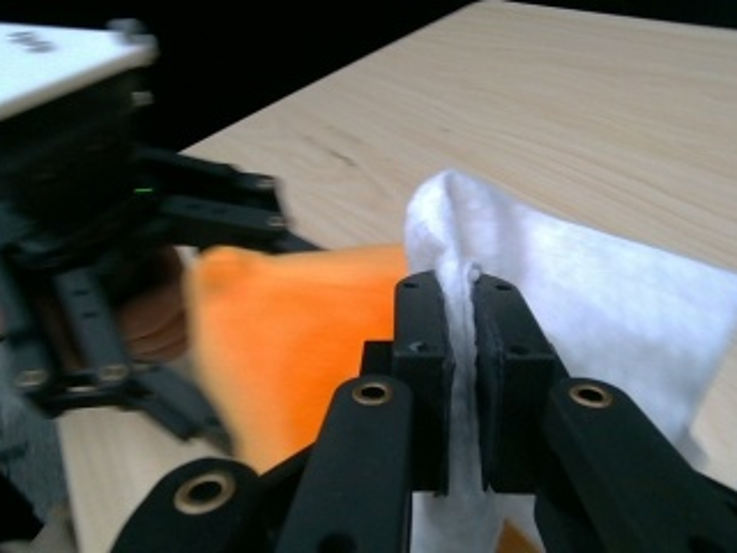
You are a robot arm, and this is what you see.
Question: Which is nearest the camera out of the orange toy at pixel (x=284, y=335) and the surface at (x=56, y=148)? Answer in JSON.
Answer: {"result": "orange toy at pixel (x=284, y=335)"}

Question: What is the distance between the camera and the white tissue at pixel (x=606, y=286) (cm)? Answer in JSON.
Answer: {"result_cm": 13.3}

Question: Distance, the surface at (x=44, y=487) to the orange toy at pixel (x=284, y=335) (cm)? Answer in JSON.
Answer: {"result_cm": 129.4}

Question: Is the surface at (x=342, y=238) farther from the camera than the surface at (x=38, y=104), or is it the other way around? Answer in JSON.
Answer: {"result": "surface at (x=342, y=238)"}

Question: What depth would a depth sensor at the camera report for the surface at (x=44, y=487) (cm)? Answer in JSON.
Answer: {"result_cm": 112.6}

Question: Can you tell how far the surface at (x=526, y=478) is from the camera (cm)? Answer in JSON.
Answer: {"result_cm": 7.7}

Question: Compute the norm of the vector from the surface at (x=342, y=238) to the white tissue at pixel (x=606, y=286). (in cm) Answer in JSON.
Answer: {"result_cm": 23.9}

